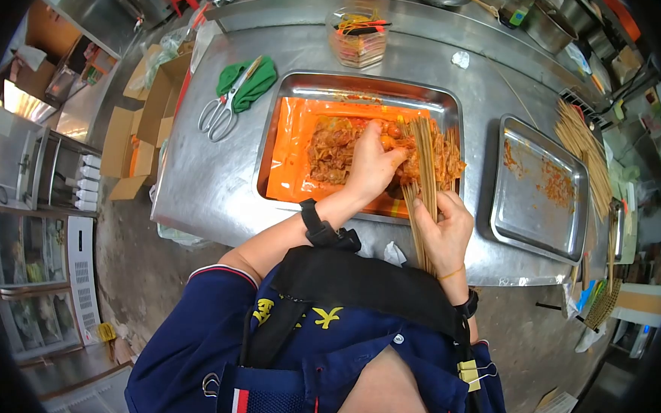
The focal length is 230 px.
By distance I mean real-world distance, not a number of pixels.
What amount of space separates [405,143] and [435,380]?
0.29m

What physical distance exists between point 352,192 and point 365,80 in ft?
0.96

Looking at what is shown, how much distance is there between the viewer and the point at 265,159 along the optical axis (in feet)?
1.44

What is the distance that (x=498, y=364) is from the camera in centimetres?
85.5

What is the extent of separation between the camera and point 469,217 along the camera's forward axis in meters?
0.27

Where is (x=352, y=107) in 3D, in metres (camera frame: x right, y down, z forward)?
(0.045, -0.202, 0.447)

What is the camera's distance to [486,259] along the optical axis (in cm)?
39.6

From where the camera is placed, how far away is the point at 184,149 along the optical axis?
0.48 m

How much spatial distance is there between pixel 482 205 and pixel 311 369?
461 millimetres

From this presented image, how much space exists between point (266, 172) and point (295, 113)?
0.14m

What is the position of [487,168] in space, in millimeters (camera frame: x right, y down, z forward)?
(351, -81, 429)

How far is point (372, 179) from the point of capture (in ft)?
0.94

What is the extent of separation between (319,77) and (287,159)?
0.19 m

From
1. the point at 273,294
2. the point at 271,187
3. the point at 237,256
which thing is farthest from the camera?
the point at 271,187

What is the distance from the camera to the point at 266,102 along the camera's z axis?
0.48 m

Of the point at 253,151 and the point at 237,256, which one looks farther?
the point at 253,151

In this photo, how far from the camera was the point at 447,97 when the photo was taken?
0.42m

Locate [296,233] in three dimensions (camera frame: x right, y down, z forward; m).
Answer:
(-0.044, 0.036, 0.300)

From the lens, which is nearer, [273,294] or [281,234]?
[273,294]

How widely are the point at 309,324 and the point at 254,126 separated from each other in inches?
16.78

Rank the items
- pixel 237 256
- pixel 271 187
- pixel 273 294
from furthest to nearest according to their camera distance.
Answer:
pixel 271 187 > pixel 237 256 > pixel 273 294

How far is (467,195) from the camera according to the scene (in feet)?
1.39
